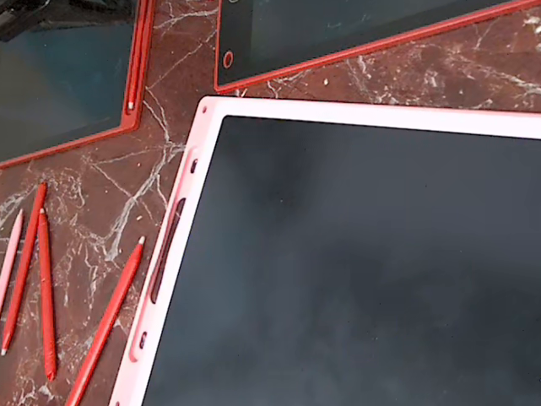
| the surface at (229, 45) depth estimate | 37.0 cm |
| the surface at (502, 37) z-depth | 27.6 cm |
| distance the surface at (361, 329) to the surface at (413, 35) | 14.4 cm |
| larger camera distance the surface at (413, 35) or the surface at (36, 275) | the surface at (36, 275) |
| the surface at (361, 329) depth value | 27.6 cm |
